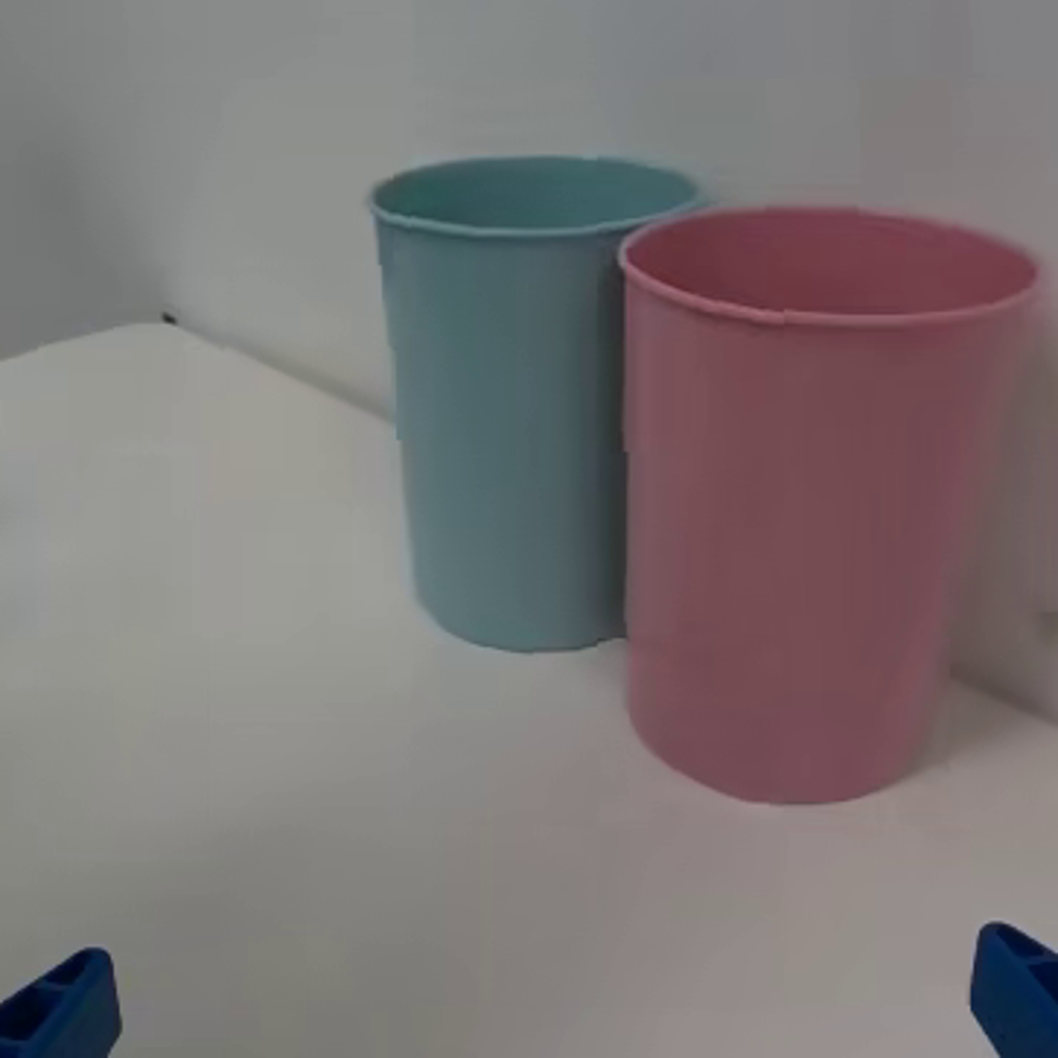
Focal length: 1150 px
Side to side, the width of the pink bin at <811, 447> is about 5.5 in.
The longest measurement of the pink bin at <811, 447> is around 10.4 in.
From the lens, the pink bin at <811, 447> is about 16.3 in away.
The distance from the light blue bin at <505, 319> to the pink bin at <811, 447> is 6.4 in.
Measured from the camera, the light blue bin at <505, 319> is 19.9 in away.
